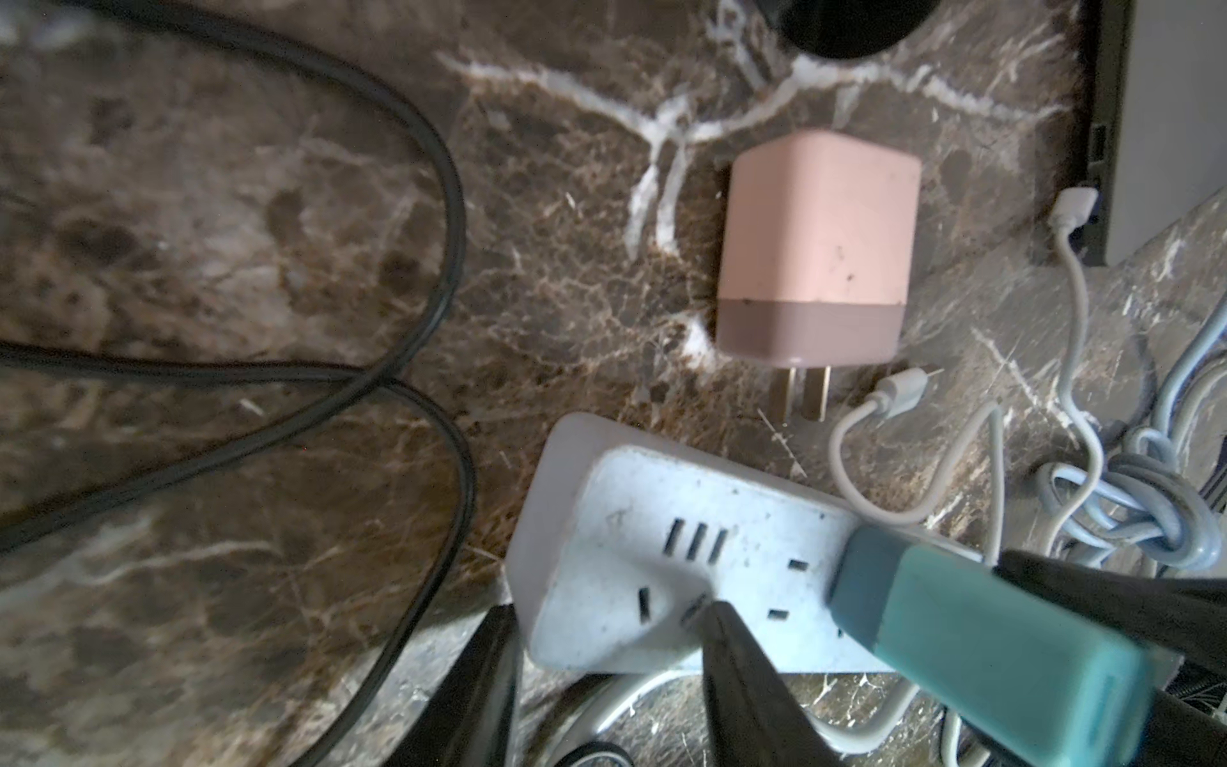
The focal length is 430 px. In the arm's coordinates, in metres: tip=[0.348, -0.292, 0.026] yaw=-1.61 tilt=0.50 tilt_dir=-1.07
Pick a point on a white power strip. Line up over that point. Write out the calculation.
White power strip: pixel (654, 528)
Going straight down, the gripper lands at: (608, 626)
Gap right in the image: about 0.006 m
Gap up in the image: about 0.025 m
Image right, in the arm's axes = (cos(yaw), sin(yaw)) = (cos(-1.61), sin(-1.61)) = (-0.039, -0.999)
Image up, in the arm's axes = (-sin(yaw), cos(yaw)) = (0.999, -0.039)
Move = gap right * image right + gap up * image up = 0.006 * (-0.039, -0.999) + 0.025 * (0.999, -0.039) = (0.025, -0.007) m
Goal = tip + move = (0.348, -0.292) + (0.025, -0.007) = (0.373, -0.299) m
Length of the move = sqrt(0.025^2 + (-0.007)^2) = 0.026 m
Lined up to begin with (within 0.02 m)? 0.026 >= 0.02, so no
